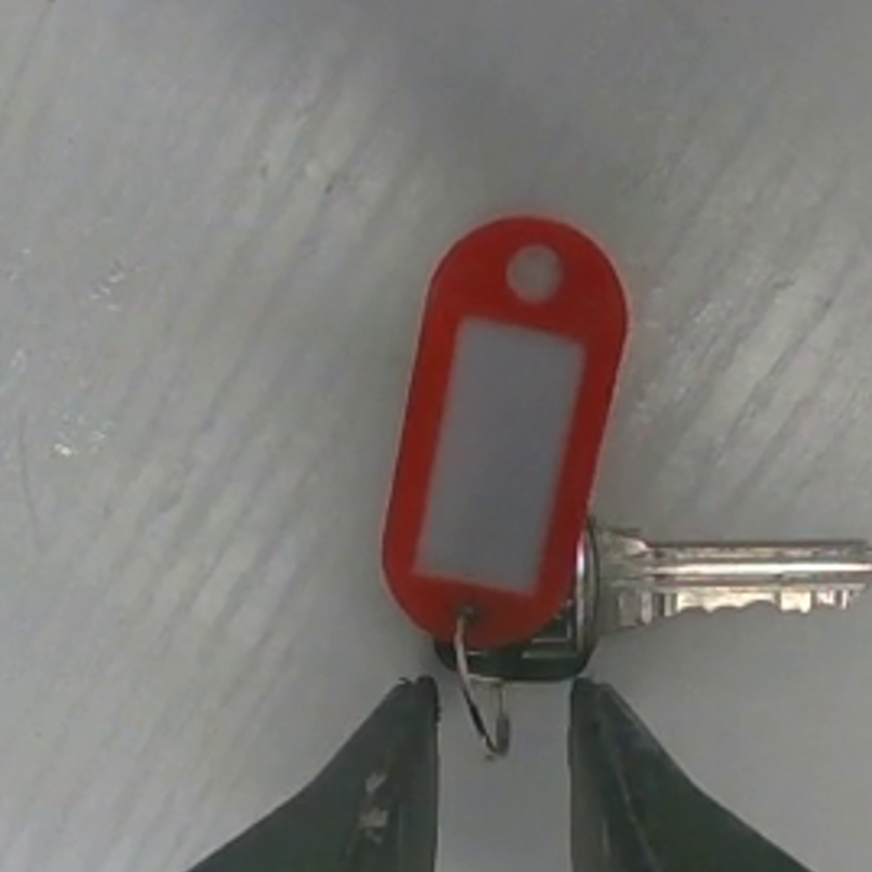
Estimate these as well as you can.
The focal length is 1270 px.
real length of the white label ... 0.029 m.
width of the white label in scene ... 0.014 m.
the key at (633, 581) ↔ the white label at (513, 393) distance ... 0.027 m.
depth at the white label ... 0.140 m.
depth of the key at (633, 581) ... 0.148 m.
